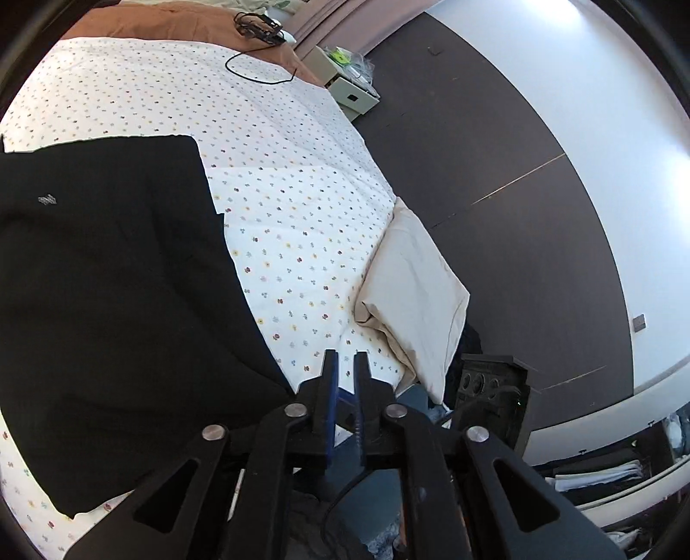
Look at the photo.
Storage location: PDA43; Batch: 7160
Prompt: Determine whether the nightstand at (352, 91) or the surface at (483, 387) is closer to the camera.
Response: surface at (483, 387)

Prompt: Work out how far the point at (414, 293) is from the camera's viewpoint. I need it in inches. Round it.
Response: 19

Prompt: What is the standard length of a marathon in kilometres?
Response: Approximately 42.195 kilometres.

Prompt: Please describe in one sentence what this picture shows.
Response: The picture shows a gripper in front of a bed with a small-patterned white sheet, on which a dark cloth item and a folded beige cloth are lying, in a room with a large dark panel against a white wall.

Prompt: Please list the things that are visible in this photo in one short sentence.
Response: A bed with a patterned sheet, a black cloth item, a folded beige cloth, a cable, a small bedside cabinet and a two-fingered gripper are visible.

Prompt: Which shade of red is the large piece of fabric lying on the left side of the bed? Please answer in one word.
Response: Black.

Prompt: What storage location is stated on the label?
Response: The stated storage location is PDA43.

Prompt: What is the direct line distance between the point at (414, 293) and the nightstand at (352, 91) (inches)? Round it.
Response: 51

